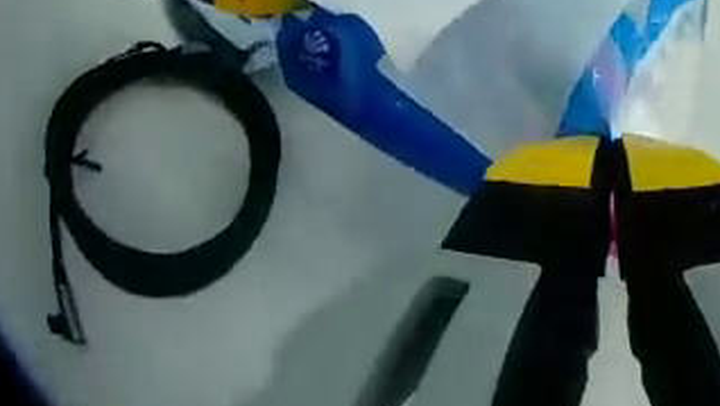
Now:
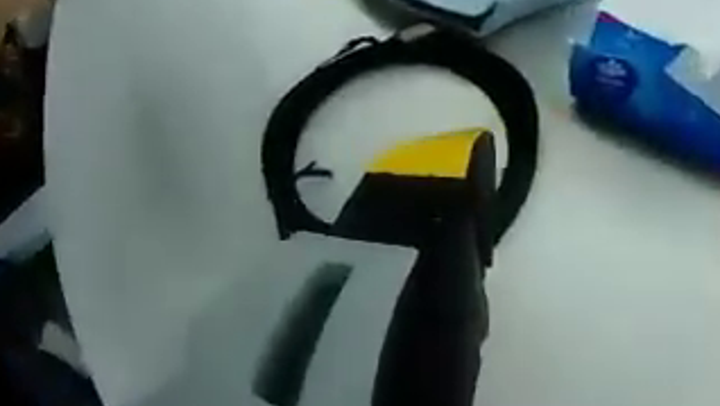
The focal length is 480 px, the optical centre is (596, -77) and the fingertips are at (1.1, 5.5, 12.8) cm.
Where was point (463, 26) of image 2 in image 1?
[232, 57]
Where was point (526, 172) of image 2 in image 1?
[263, 205]
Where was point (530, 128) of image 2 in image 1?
[270, 170]
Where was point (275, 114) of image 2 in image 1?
[62, 99]
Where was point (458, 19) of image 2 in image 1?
[230, 49]
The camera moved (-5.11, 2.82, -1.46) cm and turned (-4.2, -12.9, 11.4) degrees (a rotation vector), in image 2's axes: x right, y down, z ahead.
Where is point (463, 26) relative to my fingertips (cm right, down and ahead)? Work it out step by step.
In image 1: (232, 57)
Lens distortion: too large to triangulate
Estimated depth ≈ 24.4 cm
Right of the camera ≈ -7.1 cm
Down from the camera ≈ 5.5 cm
From the fingertips = (right, down, depth) - fingertips = (-7.1, 5.5, 24.4) - (1.1, 5.5, 12.8) = (-8.2, 0.0, 11.6) cm
Between the fingers? no
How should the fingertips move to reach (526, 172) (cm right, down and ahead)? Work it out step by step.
In image 1: (263, 205)
Lens distortion: too large to triangulate
Estimated depth ≈ 17.3 cm
Right of the camera ≈ -2.8 cm
Down from the camera ≈ 10.0 cm
From the fingertips = (right, down, depth) - fingertips = (-2.8, 10.0, 17.3) - (1.1, 5.5, 12.8) = (-3.9, 4.5, 4.5) cm
Between the fingers? no
